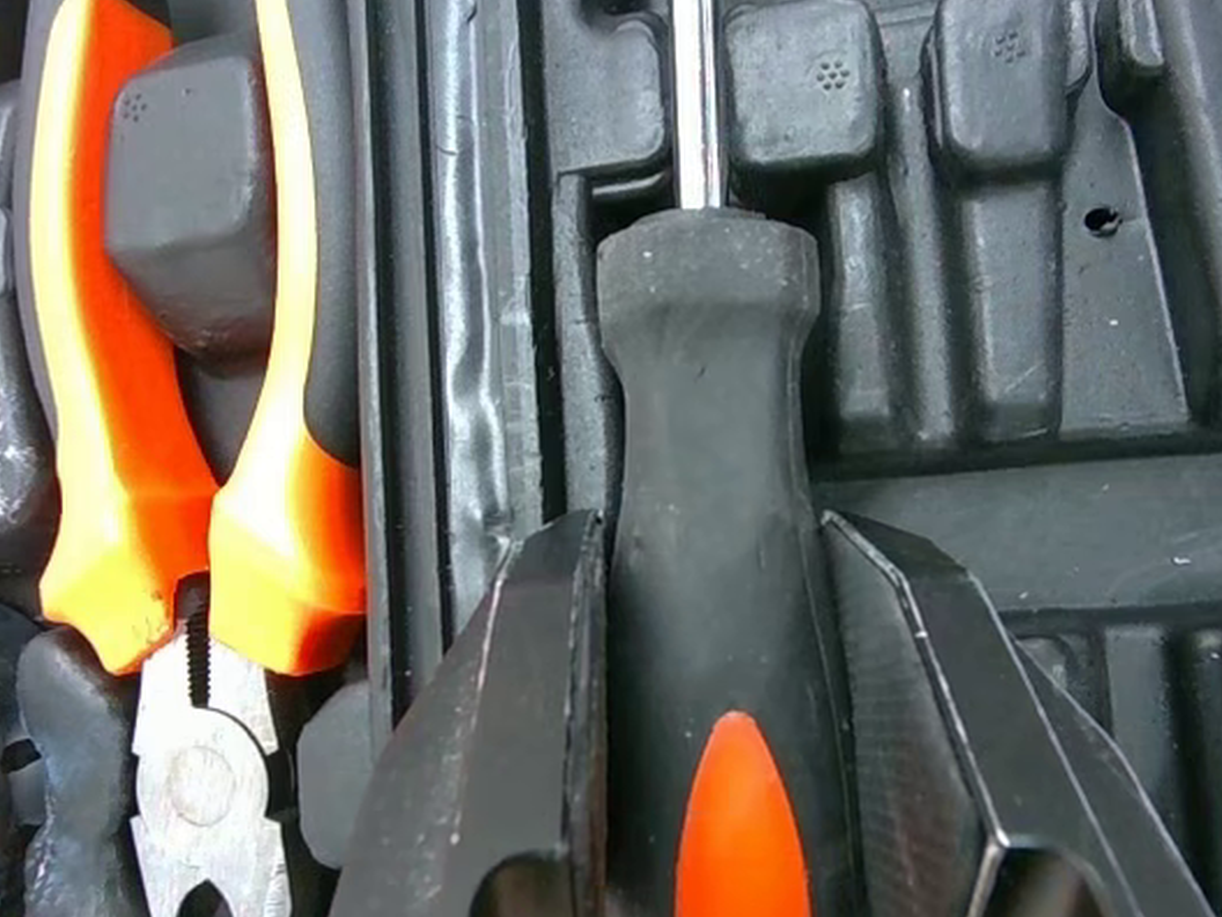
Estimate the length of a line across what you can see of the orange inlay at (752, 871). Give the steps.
Physical size ~ 1.1 cm
Edge pixels: (676, 871), (806, 871)
Size in pixels = 806 - 676 = 130 px
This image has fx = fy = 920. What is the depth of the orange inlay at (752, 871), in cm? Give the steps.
Distance from the camera = focal length * physical size / size in pixels = 920 * 1.1 / 130 = 7.8 cm
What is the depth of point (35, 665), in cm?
11.7
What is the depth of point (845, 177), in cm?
10.3
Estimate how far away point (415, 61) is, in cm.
10.6
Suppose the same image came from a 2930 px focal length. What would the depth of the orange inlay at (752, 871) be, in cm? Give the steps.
Distance from the camera = focal length * physical size / size in pixels = 2930 * 1.1 / 130 = 24.8 cm
